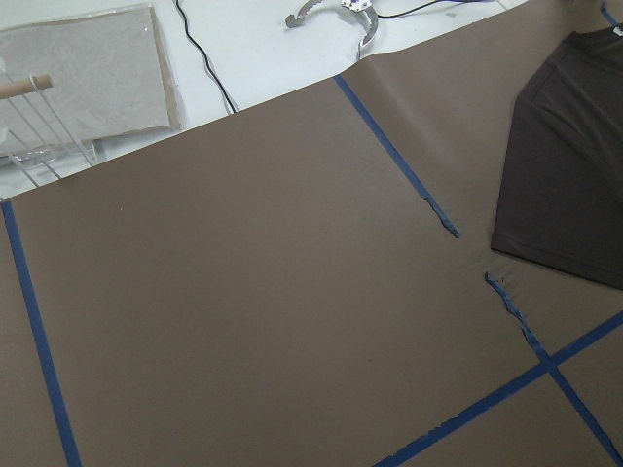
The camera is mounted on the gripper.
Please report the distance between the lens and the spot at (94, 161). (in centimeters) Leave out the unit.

61.9

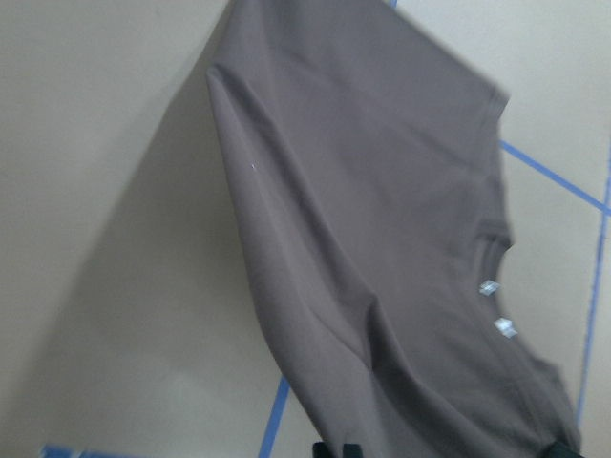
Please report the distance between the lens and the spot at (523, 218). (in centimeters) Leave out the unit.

51.9

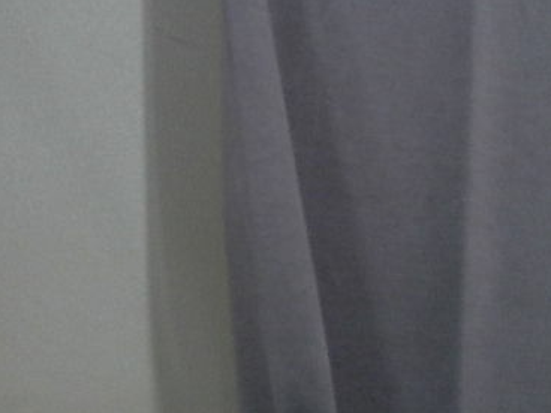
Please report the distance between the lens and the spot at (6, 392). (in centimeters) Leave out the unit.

17.2

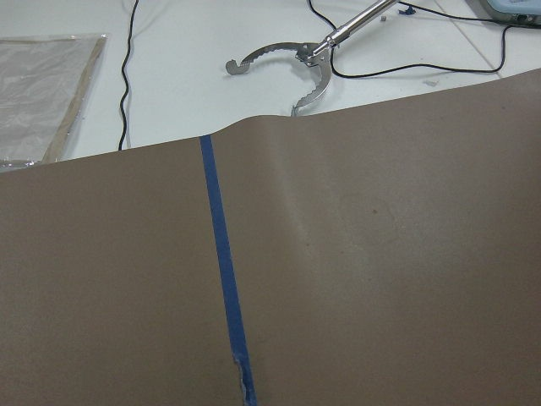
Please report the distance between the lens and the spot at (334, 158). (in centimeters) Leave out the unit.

33.9

